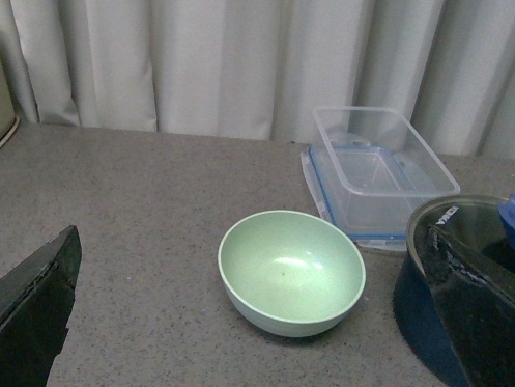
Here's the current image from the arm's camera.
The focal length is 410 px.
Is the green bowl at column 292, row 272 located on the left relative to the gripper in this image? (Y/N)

N

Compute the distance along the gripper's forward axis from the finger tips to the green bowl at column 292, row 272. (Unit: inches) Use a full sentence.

The approach depth from the fingertips to the green bowl at column 292, row 272 is about 9 in.

